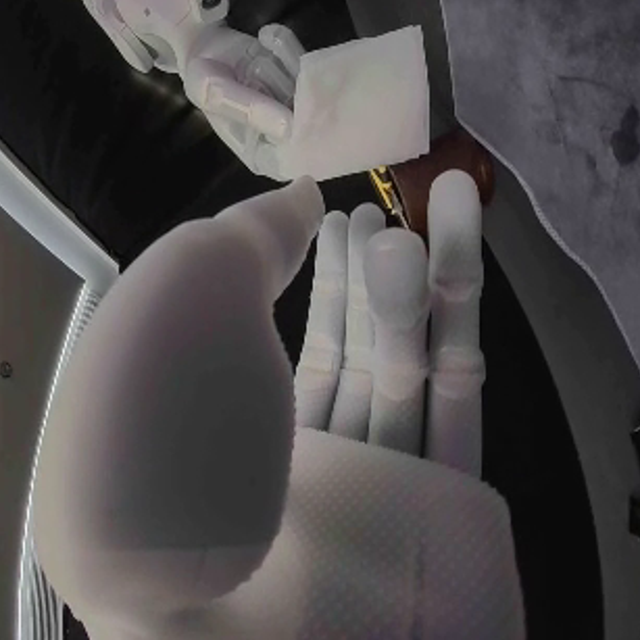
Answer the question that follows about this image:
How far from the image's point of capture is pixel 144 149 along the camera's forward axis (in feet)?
3.38

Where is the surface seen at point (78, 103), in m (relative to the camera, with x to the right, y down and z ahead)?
(-1.049, -0.778, 0.783)

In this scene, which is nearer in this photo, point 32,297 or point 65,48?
point 65,48

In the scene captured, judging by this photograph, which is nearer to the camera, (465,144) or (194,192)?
(465,144)

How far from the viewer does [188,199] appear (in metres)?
1.26

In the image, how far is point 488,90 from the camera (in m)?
0.21

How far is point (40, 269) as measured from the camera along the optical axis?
3.176 ft

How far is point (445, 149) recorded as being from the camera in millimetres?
288

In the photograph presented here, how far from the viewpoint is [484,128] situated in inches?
9.82

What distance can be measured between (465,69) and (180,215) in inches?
54.90

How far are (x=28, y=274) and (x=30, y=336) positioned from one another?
26.6 centimetres

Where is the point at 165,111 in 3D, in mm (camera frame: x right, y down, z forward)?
(-643, -725, 948)

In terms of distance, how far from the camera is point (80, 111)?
2.664 ft

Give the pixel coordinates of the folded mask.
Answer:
[361,101]

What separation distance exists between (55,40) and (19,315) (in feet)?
3.50

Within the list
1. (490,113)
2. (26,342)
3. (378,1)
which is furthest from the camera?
(26,342)

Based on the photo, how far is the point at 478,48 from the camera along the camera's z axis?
0.19 m

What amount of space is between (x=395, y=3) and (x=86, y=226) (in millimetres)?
1751
